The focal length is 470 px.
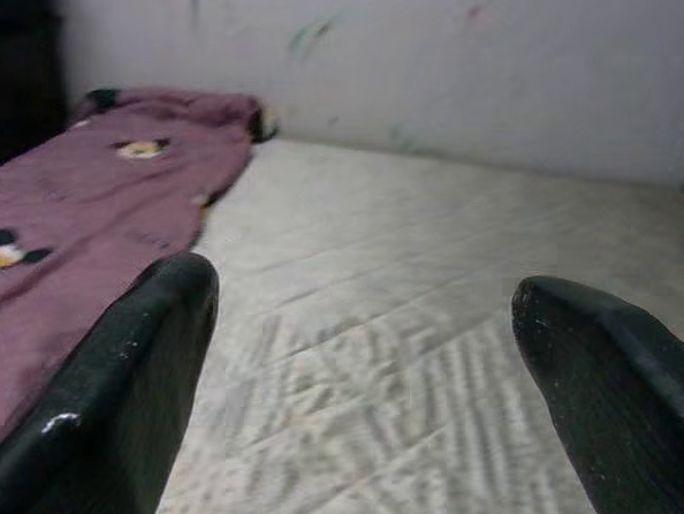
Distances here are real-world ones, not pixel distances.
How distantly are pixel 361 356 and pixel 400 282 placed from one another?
0.196m

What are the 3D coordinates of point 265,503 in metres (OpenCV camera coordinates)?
(-0.071, 0.228, 0.431)

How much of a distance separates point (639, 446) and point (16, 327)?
0.648 metres

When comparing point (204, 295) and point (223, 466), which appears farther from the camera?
point (223, 466)

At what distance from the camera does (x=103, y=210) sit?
0.828 meters

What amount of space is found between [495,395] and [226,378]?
0.330 metres

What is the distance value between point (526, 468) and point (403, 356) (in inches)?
7.63

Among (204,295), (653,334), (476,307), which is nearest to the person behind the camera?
(653,334)

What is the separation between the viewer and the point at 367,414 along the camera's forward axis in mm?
532

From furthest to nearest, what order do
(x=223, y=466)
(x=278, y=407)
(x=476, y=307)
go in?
(x=476, y=307), (x=278, y=407), (x=223, y=466)

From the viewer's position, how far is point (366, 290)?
29.17 inches

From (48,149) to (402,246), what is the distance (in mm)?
803

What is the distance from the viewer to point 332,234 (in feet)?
2.906

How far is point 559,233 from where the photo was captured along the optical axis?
3.275 ft

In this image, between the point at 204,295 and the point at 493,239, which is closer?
the point at 204,295

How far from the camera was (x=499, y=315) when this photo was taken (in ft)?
2.368

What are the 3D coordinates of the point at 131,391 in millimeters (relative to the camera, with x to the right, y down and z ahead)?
(-28, 18, 61)

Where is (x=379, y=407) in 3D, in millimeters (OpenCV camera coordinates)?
(43, 174, 542)

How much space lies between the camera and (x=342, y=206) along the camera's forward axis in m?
0.995

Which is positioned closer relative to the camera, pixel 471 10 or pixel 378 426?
pixel 378 426

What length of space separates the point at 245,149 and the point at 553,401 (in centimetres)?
114.6

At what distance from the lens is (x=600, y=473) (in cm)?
7.3

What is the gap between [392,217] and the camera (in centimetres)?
97.5
